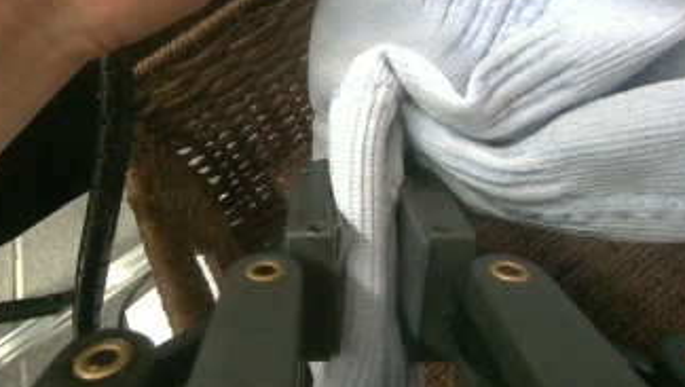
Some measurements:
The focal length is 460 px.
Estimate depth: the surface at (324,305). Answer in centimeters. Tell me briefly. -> From the viewpoint of this photo, the surface at (324,305) is 8.0 cm away.
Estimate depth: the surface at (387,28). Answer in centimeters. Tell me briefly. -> From the viewpoint of this photo, the surface at (387,28) is 9.6 cm away.
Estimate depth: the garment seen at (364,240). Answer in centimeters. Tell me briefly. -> From the viewpoint of this photo, the garment seen at (364,240) is 8.6 cm away.
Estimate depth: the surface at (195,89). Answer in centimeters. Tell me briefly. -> From the viewpoint of this photo, the surface at (195,89) is 23.9 cm away.
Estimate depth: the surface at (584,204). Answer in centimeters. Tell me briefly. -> From the viewpoint of this photo, the surface at (584,204) is 9.2 cm away.
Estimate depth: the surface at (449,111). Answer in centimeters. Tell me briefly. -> From the viewpoint of this photo, the surface at (449,111) is 9.1 cm away.
